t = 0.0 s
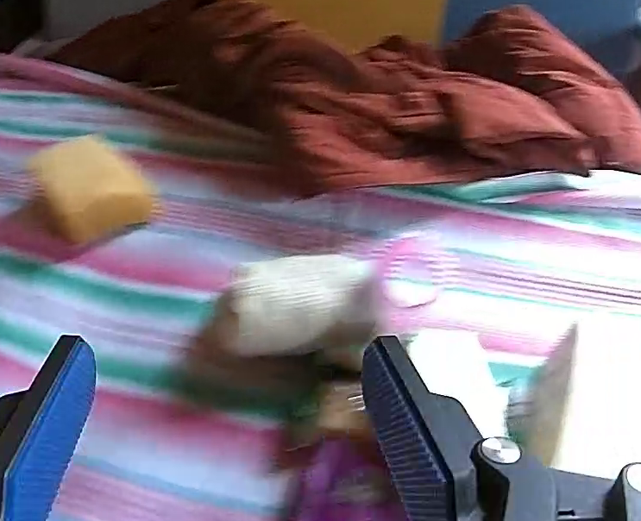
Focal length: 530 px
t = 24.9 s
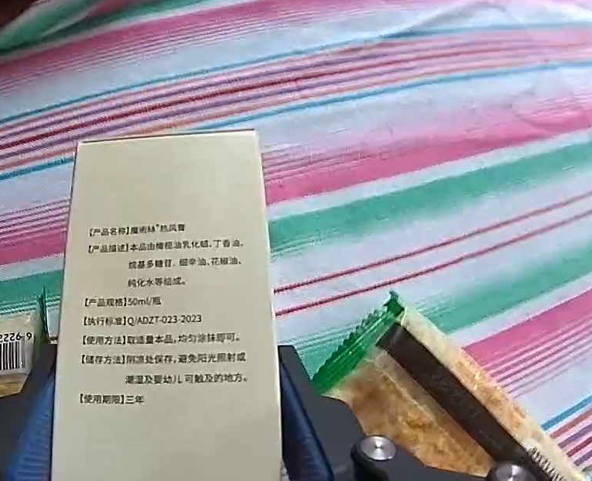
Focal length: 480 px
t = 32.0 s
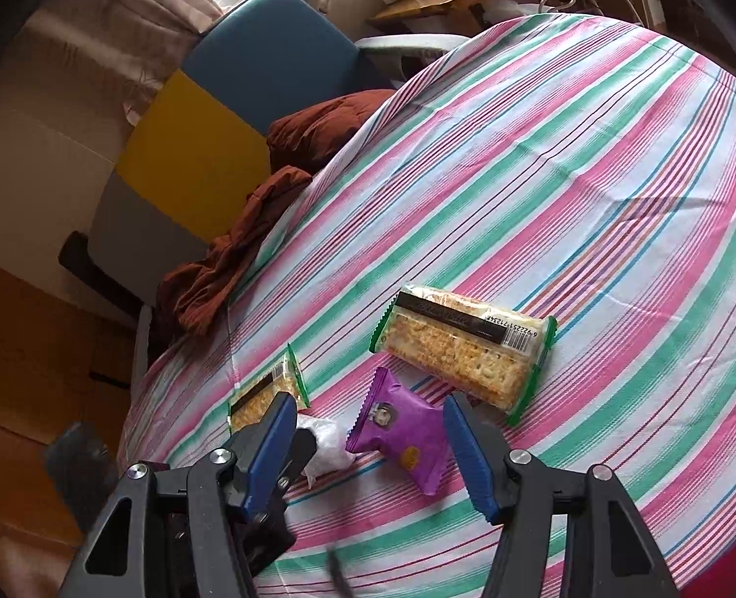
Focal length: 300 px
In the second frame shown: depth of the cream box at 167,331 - 0.10 metres
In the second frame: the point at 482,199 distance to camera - 0.19 metres
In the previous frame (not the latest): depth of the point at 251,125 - 0.19 metres
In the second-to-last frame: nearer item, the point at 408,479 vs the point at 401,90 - The point at 408,479
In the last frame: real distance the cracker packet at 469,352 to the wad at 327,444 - 0.10 metres
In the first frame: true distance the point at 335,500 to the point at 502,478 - 0.14 metres
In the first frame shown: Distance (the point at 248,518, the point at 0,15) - 1.11 metres
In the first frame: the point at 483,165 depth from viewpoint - 0.37 metres
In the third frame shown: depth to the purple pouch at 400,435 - 0.15 metres
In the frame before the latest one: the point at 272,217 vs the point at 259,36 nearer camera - The point at 272,217
